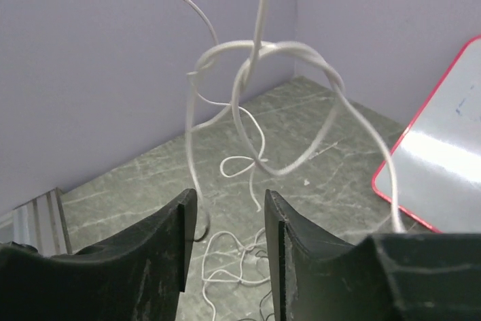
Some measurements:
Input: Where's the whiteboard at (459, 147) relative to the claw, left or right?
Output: right
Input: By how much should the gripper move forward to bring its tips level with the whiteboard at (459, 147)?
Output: ~22 cm
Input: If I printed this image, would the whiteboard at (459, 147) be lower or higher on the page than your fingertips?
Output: higher
